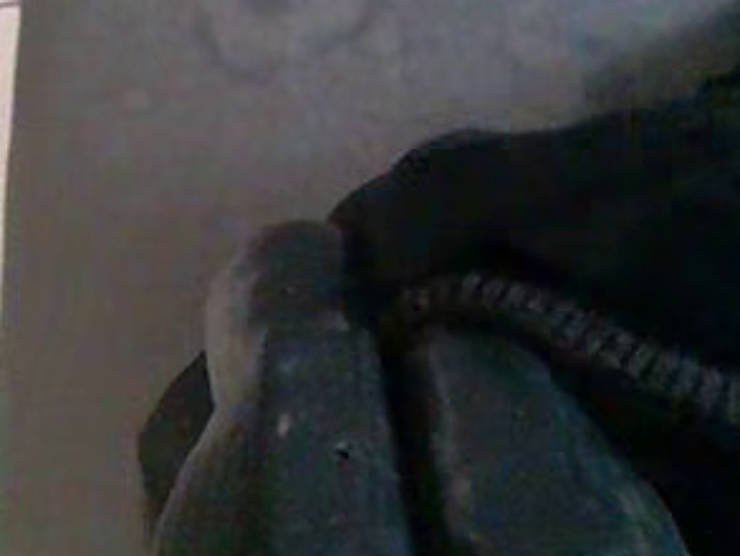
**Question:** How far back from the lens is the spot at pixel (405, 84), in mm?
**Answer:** 462

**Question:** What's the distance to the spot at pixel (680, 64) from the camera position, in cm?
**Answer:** 46.3

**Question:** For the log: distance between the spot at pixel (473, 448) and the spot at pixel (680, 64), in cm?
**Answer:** 43.1

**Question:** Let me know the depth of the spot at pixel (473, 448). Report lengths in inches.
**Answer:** 2.6

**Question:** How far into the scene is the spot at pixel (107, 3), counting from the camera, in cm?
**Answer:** 48.9

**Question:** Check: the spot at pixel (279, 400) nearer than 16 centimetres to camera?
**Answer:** yes

